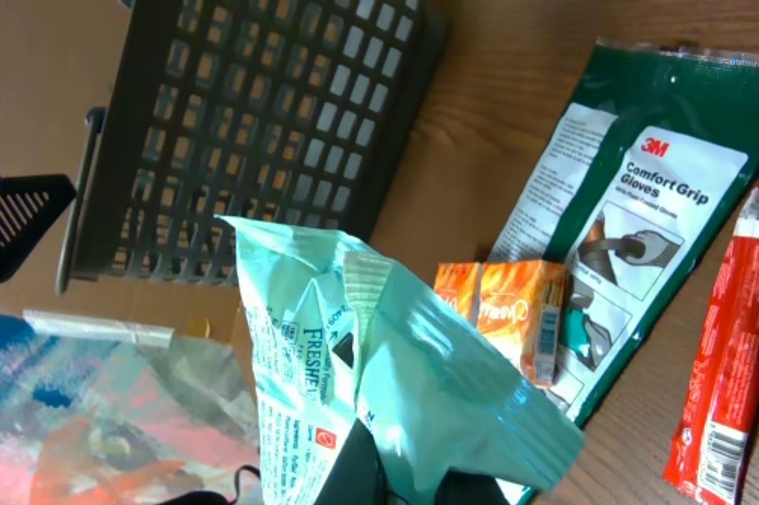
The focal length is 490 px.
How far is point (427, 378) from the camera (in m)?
0.083
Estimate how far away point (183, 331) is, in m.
0.969
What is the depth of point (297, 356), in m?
0.118
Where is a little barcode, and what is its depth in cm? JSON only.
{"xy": [723, 455], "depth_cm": 21.4}
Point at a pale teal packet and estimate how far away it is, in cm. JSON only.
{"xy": [369, 353], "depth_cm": 8.8}
